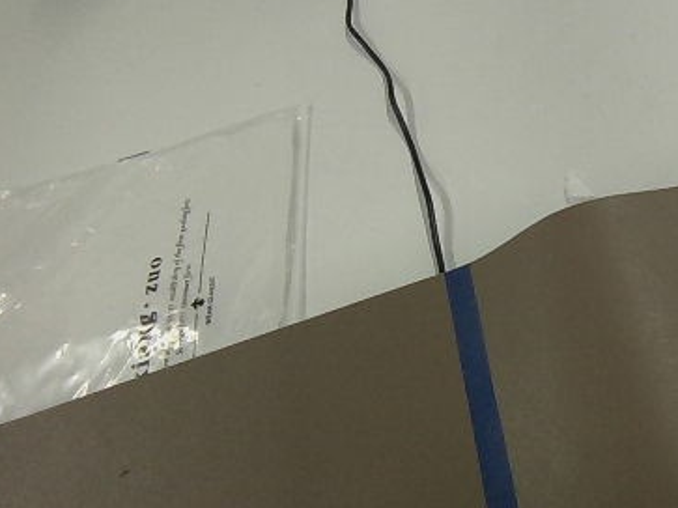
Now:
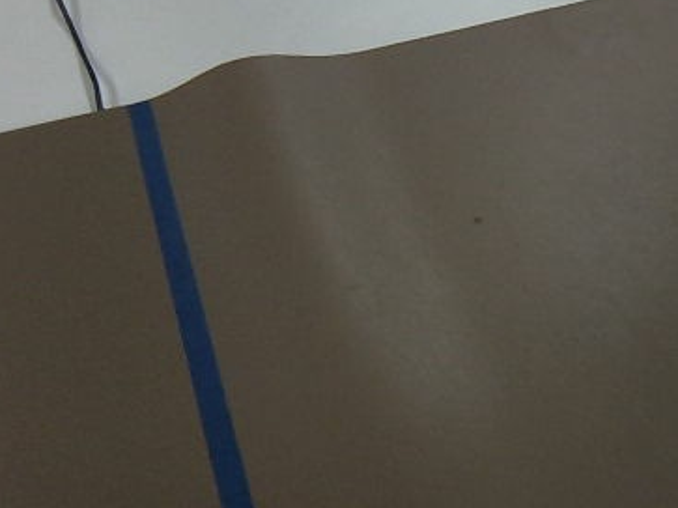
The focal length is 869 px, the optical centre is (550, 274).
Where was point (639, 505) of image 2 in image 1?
out of view
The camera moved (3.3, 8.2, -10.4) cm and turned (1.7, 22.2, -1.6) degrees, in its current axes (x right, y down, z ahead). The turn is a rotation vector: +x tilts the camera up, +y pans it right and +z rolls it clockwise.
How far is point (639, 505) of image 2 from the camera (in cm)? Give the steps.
Same point in image 1: out of view, so can't triangulate
Estimated depth ≈ 31.6 cm
